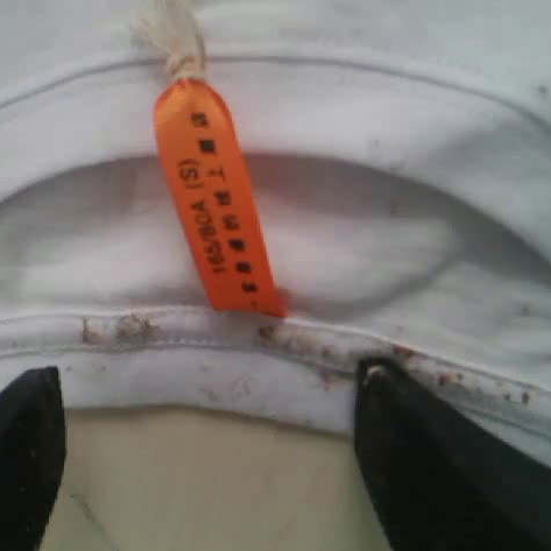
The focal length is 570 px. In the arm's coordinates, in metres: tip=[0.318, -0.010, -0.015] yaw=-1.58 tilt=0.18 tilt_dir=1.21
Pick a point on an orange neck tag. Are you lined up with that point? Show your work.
Orange neck tag: pixel (216, 198)
Going straight down, the gripper lands at: (214, 389)
Error right in the picture ≈ 0.002 m
Error up in the picture ≈ 0.045 m
Picture right, in the arm's axes = (cos(yaw), sin(yaw)) = (cos(-1.58), sin(-1.58)) = (-0.009, -1.000)
Picture up, in the arm's axes = (-sin(yaw), cos(yaw)) = (1.000, -0.009)
Move = error right * picture right + error up * picture up = 0.002 * (-0.009, -1.000) + 0.045 * (1.000, -0.009) = (0.045, -0.002) m
Target = tip + move = (0.318, -0.010) + (0.045, -0.002) = (0.363, -0.012) m
Distance to move = sqrt(0.045^2 + (-0.002)^2) = 0.045 m
Lined up (within 0.02 m)? 0.045 >= 0.02, so no
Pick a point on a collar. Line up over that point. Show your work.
Collar: pixel (179, 351)
Going straight down, the gripper lands at: (214, 389)
Error right in the picture ≈ -0.007 m
Error up in the picture ≈ 0.009 m
Picture right, in the arm's axes = (cos(yaw), sin(yaw)) = (cos(-1.58), sin(-1.58)) = (-0.009, -1.000)
Picture up, in the arm's axes = (-sin(yaw), cos(yaw)) = (1.000, -0.009)
Move = error right * picture right + error up * picture up = -0.007 * (-0.009, -1.000) + 0.009 * (1.000, -0.009) = (0.009, 0.007) m
Target = tip + move = (0.318, -0.010) + (0.009, 0.007) = (0.327, -0.003) m
Distance to move = sqrt(0.009^2 + 0.007^2) = 0.011 m
Lined up already (within 0.02 m)? 0.011 < 0.02, so yes
